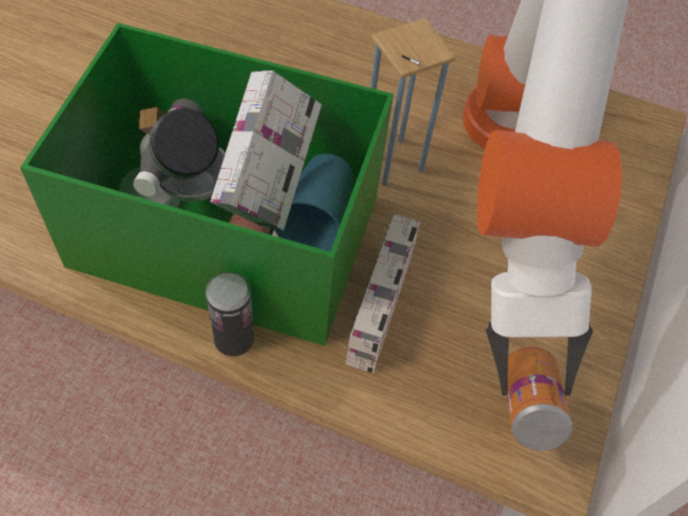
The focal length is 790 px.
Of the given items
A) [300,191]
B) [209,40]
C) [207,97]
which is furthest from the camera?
[209,40]

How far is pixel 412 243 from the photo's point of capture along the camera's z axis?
41.25 inches

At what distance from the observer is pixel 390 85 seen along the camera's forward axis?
4.322ft

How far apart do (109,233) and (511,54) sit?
0.604 meters

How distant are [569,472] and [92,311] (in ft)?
2.130

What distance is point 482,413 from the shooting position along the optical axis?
101.8 cm

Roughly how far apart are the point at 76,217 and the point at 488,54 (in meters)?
0.630

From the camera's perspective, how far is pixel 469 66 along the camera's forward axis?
1.353 m

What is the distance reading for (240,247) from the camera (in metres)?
0.908

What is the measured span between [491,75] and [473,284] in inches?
11.89

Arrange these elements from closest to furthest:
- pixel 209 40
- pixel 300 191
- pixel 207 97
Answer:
1. pixel 300 191
2. pixel 207 97
3. pixel 209 40

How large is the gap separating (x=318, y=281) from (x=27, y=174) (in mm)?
362

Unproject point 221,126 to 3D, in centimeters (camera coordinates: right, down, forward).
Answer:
(-17.8, -19.1, 115.0)

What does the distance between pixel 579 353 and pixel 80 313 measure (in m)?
0.640

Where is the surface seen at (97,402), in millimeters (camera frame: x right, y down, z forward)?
(-565, 332, 1806)

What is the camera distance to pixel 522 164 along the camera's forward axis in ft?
2.529

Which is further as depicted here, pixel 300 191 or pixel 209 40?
pixel 209 40

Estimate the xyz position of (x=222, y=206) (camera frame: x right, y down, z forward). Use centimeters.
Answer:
(-14.2, -6.0, 92.2)

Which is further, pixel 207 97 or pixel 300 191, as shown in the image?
pixel 207 97

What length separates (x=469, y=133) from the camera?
126.0cm

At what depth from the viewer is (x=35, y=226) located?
1125mm

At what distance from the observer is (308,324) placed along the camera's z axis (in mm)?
1015

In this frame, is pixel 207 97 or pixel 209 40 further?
pixel 209 40
